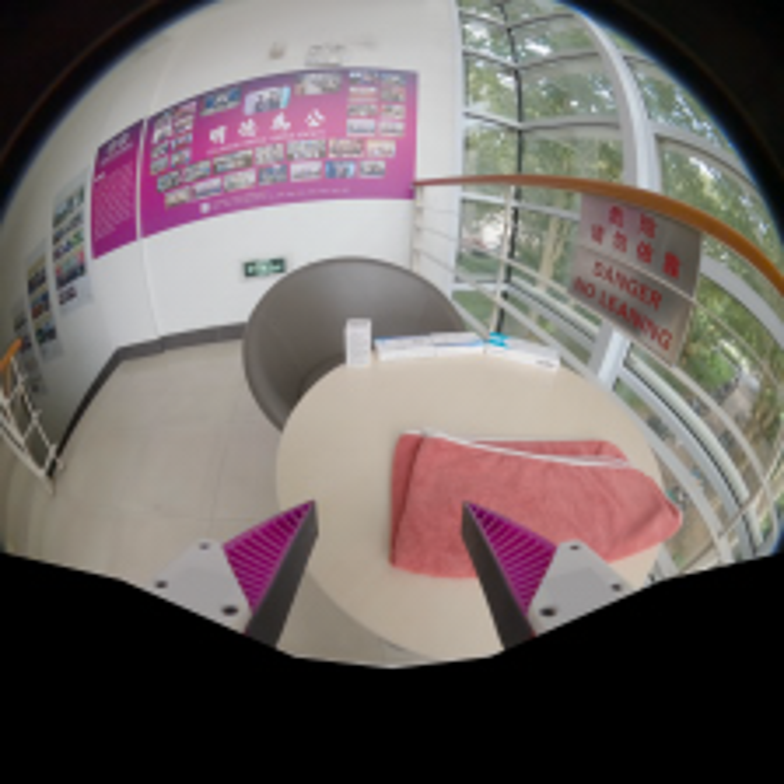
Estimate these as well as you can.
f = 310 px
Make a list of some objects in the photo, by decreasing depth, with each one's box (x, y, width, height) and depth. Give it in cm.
gray chair: [242, 259, 224, 171]; 103.4 cm
toothpaste box: [486, 332, 74, 39]; 59.8 cm
toothpaste box: [430, 332, 53, 25]; 59.3 cm
toothpaste box: [374, 336, 60, 24]; 57.2 cm
small white box: [346, 318, 25, 50]; 51.2 cm
red towel: [392, 434, 287, 144]; 30.0 cm

